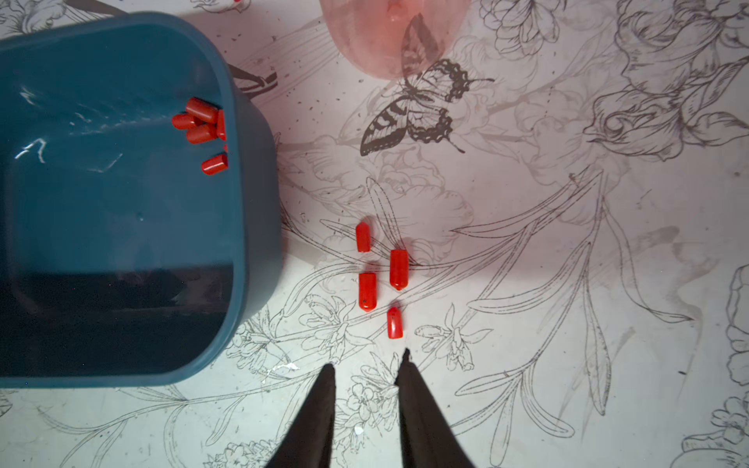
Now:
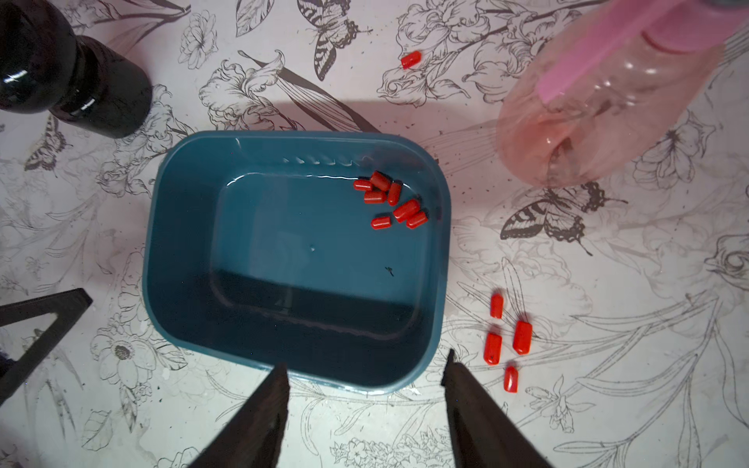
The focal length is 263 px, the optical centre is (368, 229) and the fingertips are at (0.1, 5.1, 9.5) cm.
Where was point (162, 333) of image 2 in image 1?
out of view
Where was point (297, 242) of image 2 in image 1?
[123, 215]
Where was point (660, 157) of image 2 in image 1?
[521, 19]
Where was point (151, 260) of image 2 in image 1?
out of view
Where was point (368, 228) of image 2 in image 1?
[201, 175]
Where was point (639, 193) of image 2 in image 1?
[504, 66]
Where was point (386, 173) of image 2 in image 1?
[207, 99]
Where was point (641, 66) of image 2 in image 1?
out of view
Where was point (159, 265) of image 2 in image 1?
out of view
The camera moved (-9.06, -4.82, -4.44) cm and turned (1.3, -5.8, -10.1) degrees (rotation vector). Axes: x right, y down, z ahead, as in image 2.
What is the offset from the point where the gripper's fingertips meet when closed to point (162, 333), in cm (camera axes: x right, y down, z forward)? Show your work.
Same point in image 1: out of view, so can't triangulate
Depth ~ 21.4 cm
Right of the camera ~ -16.7 cm
Down from the camera ~ 7.9 cm
Offset = (right, down, depth) - fingertips = (-16.7, 7.9, 21.4) - (0.1, 5.1, 9.5) = (-16.8, 2.8, 11.9) cm
Would closing now pinch that exact spot? no
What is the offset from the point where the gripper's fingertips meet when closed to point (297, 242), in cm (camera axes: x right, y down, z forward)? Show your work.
Same point in image 1: (123, 215)
Lens distortion: small
With the camera's turn undone = (123, 215) rotated by (-1.3, 5.8, 10.1) degrees = (174, 185)
Parallax in x = 174 - 297 = -123 px
Pixels from centre = 174 - 368 = -194 px
Depth = (focal length * move right - pixels from centre * move ahead) / parallax = (263 * (-9.06) - (-194) * (-4.44)) / (-123) = (-2382.78 - 861.36) / (-123) = -3244.14 / (-123) = 26.4 cm
Right of the camera = (x - centre x) * depth / focal length = (297 - 368) * 26.4 / 263 = -7.1 cm
Down from the camera = (y - centre y) * depth / focal length = (242 - 229) * 26.4 / 263 = 1.3 cm
Offset = (right, down, depth) - fingertips = (-7.1, 1.3, 26.4) - (0.1, 5.1, 9.5) = (-7.2, -3.8, 16.9) cm
Would closing now pinch that exact spot? no
